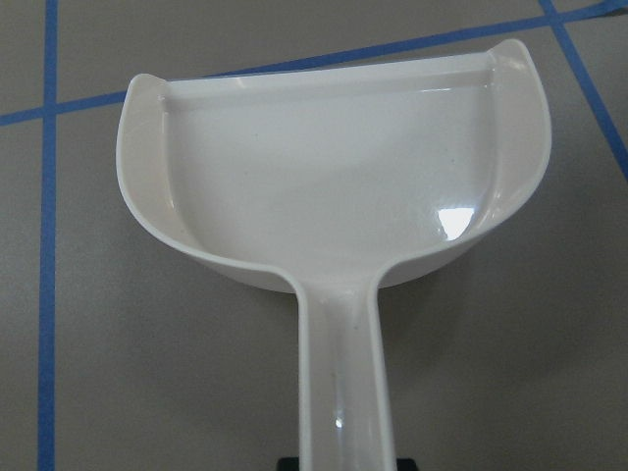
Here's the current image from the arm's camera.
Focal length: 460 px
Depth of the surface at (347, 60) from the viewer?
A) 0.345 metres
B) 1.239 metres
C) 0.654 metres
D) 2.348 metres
A)
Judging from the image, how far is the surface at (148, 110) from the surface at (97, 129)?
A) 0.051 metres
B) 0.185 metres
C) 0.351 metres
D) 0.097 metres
D)
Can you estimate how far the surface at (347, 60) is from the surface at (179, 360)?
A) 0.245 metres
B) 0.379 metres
A)
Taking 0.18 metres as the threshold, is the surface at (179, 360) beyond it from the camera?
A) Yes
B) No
A)
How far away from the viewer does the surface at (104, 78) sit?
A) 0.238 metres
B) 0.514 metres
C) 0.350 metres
C)
